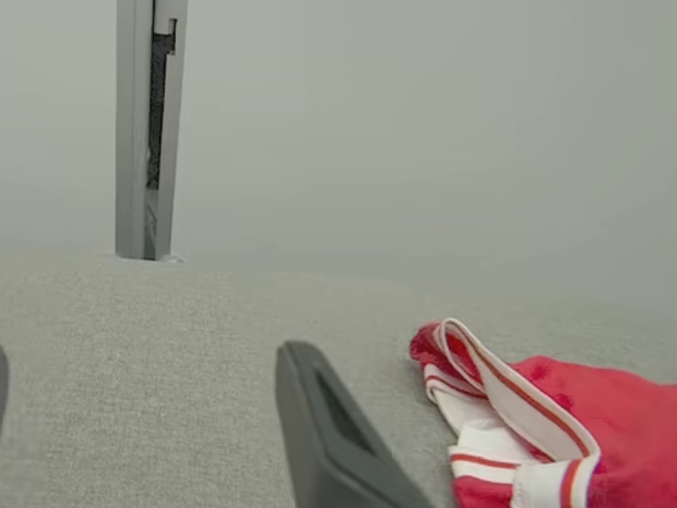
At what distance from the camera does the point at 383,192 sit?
0.770 metres

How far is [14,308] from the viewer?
35.7 cm

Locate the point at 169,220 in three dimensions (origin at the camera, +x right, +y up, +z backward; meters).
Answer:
(-0.188, 0.038, -0.748)

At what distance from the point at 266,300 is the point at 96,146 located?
0.370m

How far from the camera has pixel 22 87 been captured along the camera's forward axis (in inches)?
25.51

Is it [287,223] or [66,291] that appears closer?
[66,291]

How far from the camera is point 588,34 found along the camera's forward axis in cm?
72.9

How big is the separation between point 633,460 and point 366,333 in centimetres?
16.0

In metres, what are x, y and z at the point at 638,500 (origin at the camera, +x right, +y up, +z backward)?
(0.096, -0.082, -0.259)

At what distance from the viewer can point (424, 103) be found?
734 millimetres

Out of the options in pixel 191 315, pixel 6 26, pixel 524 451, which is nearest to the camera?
pixel 524 451

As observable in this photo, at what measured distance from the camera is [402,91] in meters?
0.725

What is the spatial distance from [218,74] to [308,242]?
216 millimetres

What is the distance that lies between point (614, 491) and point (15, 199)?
641 mm

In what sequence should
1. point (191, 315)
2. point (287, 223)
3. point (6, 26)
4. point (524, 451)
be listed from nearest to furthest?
point (524, 451) < point (191, 315) < point (6, 26) < point (287, 223)

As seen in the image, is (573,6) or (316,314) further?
(573,6)

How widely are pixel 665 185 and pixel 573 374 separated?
509 millimetres

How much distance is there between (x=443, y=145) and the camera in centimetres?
75.6

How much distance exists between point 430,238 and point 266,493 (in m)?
0.560

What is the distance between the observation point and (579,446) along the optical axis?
0.283m

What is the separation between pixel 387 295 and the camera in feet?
1.525

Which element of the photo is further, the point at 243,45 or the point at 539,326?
the point at 243,45

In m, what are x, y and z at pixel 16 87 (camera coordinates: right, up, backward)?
(-0.332, 0.179, -0.647)
